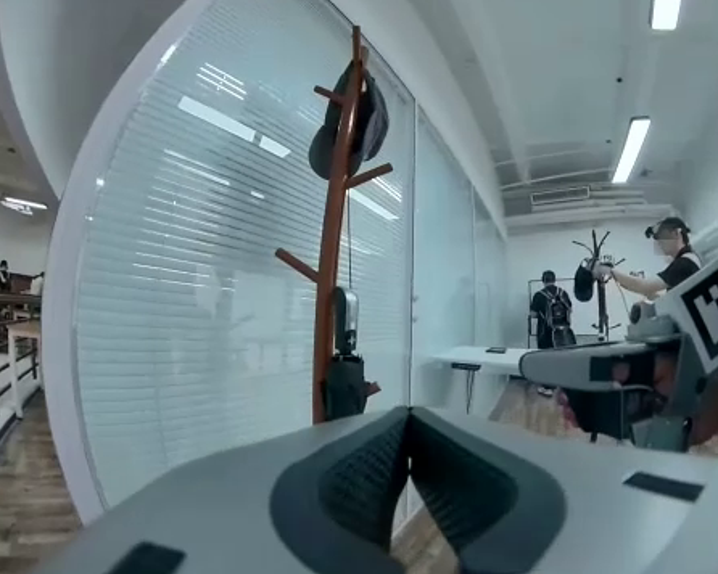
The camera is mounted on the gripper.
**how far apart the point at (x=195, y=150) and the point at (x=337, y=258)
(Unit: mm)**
421

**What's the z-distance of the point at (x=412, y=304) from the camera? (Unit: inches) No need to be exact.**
43

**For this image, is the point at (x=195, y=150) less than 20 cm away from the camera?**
no

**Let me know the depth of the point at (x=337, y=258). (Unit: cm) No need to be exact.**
41

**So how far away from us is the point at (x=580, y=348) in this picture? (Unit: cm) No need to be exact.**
12

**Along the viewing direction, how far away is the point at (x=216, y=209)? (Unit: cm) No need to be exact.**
51

